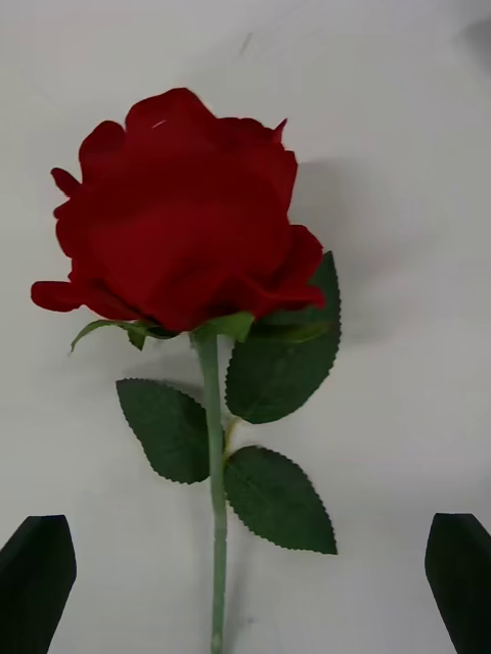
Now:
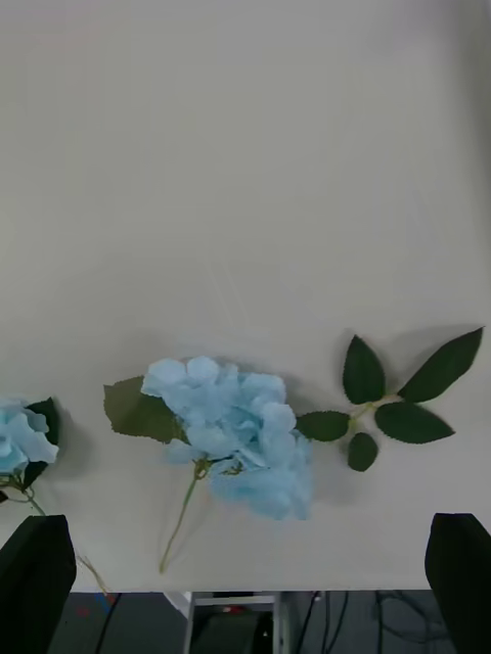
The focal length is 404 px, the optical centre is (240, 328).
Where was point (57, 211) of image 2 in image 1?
[150, 586]
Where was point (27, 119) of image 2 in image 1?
[116, 435]
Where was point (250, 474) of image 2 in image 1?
out of view
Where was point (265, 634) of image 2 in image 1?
out of view
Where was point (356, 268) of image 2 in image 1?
out of view
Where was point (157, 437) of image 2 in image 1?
out of view
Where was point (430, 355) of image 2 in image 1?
out of view
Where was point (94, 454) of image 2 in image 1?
out of view
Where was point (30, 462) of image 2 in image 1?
out of view
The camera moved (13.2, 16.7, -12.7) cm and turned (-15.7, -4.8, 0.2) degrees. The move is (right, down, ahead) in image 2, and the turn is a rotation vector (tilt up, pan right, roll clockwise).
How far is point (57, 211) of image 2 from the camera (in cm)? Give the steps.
Same point in image 1: (150, 586)
Lens distortion: small
With the camera's turn undone = (150, 586) rotated by (15.7, 4.8, -0.2) degrees = (194, 448)
Shift in y = 448 − 211 = 237 px
Pixels from centre = 448 − 328 = 120 px
Depth = (focal length × move down − pixels from centre × move ahead) / shift = (404 × 16.7 − 120 × (-12.7)) / 237 = (6746.8 − (-1524)) / 237 = 8270.8 / 237 = 34.9 cm
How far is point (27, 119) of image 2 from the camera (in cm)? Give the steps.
Same point in image 1: (116, 435)
Lens distortion: small
With the camera's turn undone = (116, 435) rotated by (15.7, 4.8, -0.2) degrees = (156, 321)
Shift in y = 321 − 119 = 202 px
Pixels from centre = 321 − 328 = -7 px
Depth = (focal length × move down − pixels from centre × move ahead) / shift = (404 × 16.7 − (-7) × (-12.7)) / 202 = (6746.8 − 88.9) / 202 = 6657.9 / 202 = 33.0 cm
